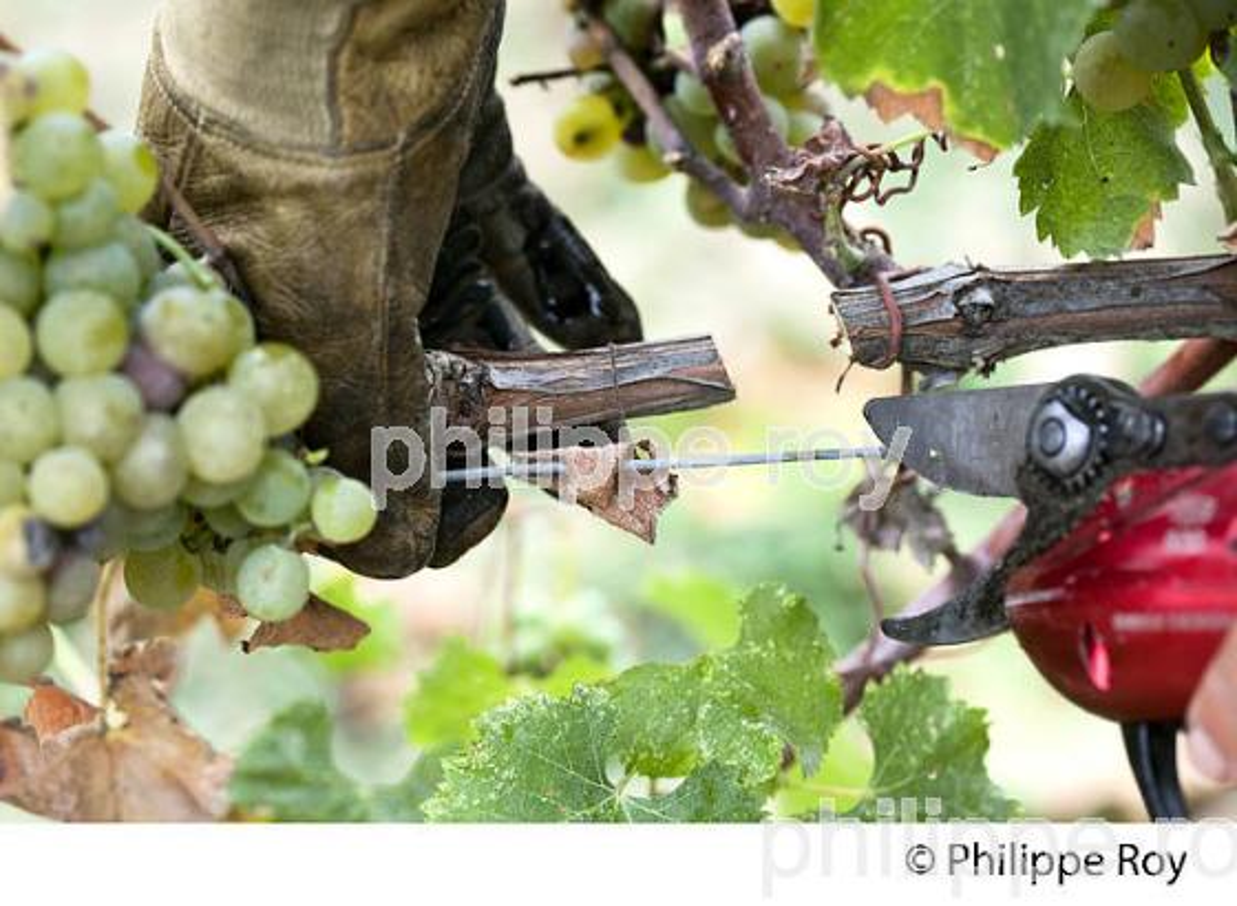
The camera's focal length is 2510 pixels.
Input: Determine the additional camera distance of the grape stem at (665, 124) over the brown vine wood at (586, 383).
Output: Approx. 147 millimeters
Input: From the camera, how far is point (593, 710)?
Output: Approx. 639 millimeters
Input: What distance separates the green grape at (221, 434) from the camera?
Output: Approx. 473 millimeters
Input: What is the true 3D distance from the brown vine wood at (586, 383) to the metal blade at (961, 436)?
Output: Approx. 104 millimeters
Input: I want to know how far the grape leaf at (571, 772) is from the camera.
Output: Approx. 637 millimeters
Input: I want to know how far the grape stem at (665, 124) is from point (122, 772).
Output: Approx. 250 millimeters
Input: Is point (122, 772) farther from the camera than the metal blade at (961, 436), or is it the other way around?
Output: Point (122, 772)
